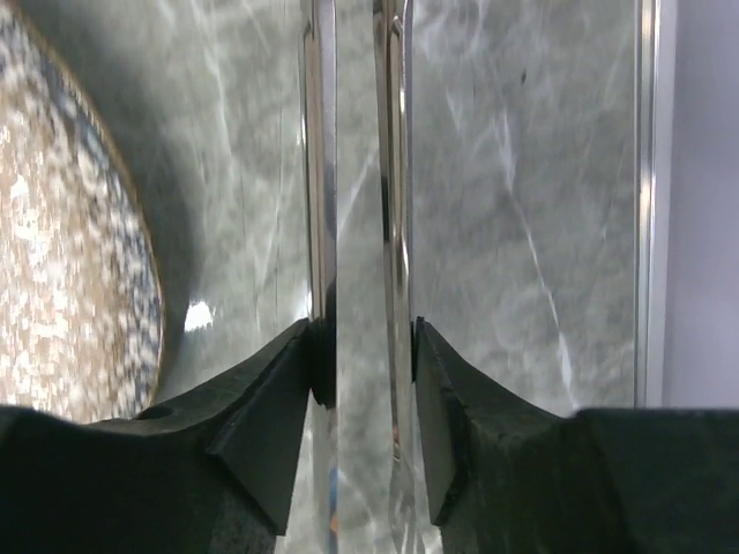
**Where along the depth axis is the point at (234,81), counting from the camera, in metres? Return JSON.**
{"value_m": 0.160}

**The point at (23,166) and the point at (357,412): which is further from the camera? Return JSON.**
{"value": "point at (357,412)"}

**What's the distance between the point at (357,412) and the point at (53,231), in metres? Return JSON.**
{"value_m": 0.144}

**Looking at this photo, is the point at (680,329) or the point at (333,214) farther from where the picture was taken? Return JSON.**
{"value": "point at (680,329)"}

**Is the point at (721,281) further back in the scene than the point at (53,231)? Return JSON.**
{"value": true}

